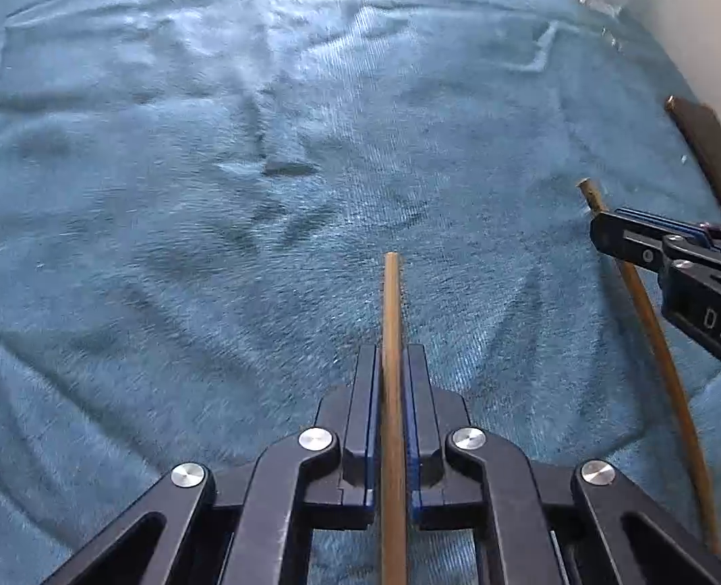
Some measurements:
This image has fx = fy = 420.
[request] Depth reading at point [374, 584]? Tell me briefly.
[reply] It's roughly 0.111m from the lens.
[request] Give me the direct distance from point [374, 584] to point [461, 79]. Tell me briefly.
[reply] 0.234m
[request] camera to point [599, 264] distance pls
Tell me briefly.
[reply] Maybe 0.172m.
